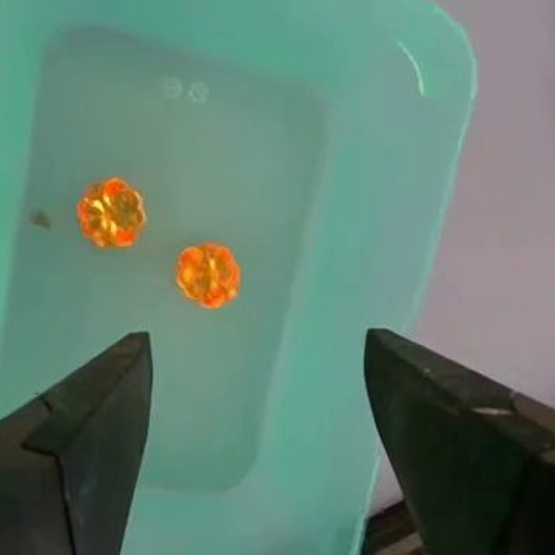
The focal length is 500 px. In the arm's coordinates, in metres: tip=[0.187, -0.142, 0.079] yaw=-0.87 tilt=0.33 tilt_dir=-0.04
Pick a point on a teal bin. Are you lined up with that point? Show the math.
Teal bin: at (275, 110)
Where the gripper would land: (194, 306)
Error right in the picture: about 0.033 m
Error up in the picture: about 0.072 m
Picture right, in the arm's axes = (cos(yaw), sin(yaw)) = (cos(-0.87), sin(-0.87)) = (0.645, -0.764)
Picture up, in the arm's axes = (-sin(yaw), cos(yaw)) = (0.764, 0.645)
Move = error right * picture right + error up * picture up = 0.033 * (0.645, -0.764) + 0.072 * (0.764, 0.645) = (0.076, 0.021) m
Goal = tip + move = (0.187, -0.142) + (0.076, 0.021) = (0.263, -0.121) m
Distance to move = sqrt(0.076^2 + 0.021^2) = 0.079 m
Lined up (within 0.02 m)? 0.079 >= 0.02, so no
